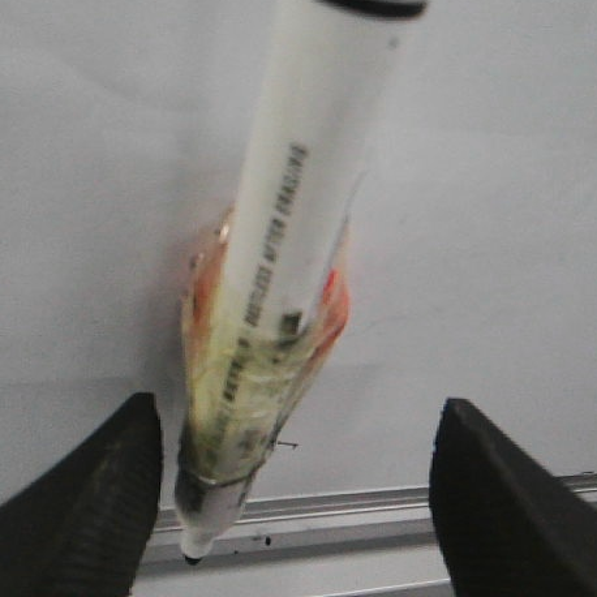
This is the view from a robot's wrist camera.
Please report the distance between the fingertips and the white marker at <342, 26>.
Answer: approx. 7.4 centimeters
